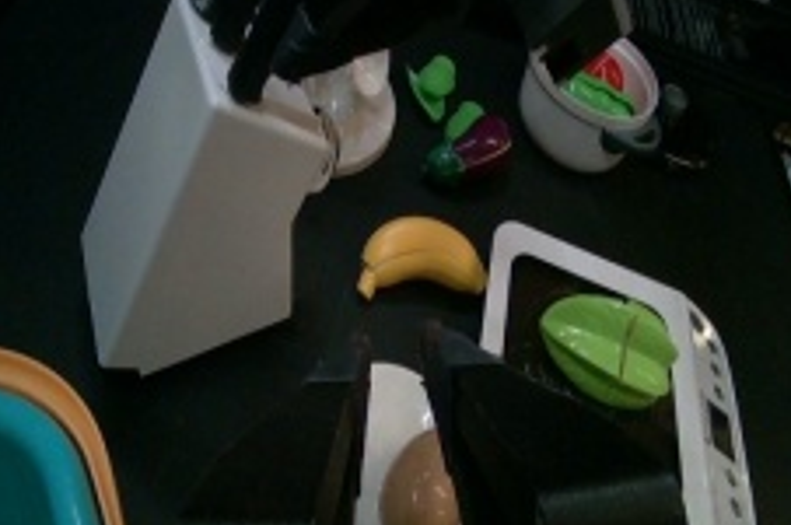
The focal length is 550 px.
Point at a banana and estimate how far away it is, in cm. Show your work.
Position in the image: (404, 250)
Opposite edges: (363, 260), (475, 253)
Span in the image = sqrt((475 - 363)^2 + (260 - 253)^2) = 112 px
Real span ≈ 7.8 cm
Distance from the camera = focal length * real span / span in the image = 550 * 7.8 / 112 = 38.3 cm
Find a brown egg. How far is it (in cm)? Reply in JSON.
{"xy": [418, 502], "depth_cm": 26.9}
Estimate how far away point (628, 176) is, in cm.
47.9
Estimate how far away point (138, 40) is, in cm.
44.9
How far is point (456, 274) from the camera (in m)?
0.373
